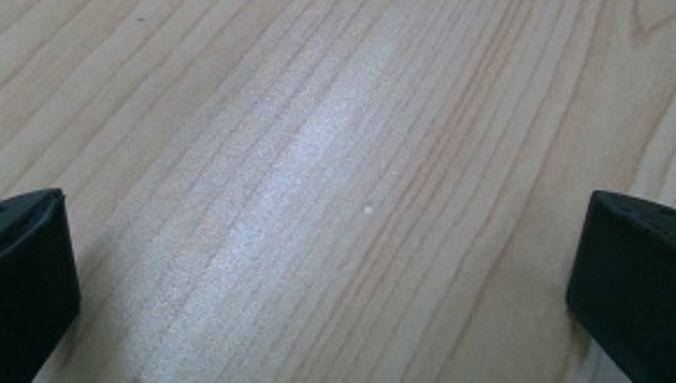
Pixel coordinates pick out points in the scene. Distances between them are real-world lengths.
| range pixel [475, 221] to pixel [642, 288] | 4 cm |
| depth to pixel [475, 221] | 11 cm |
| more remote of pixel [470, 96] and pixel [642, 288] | Pixel [470, 96] |
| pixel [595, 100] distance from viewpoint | 12 cm |
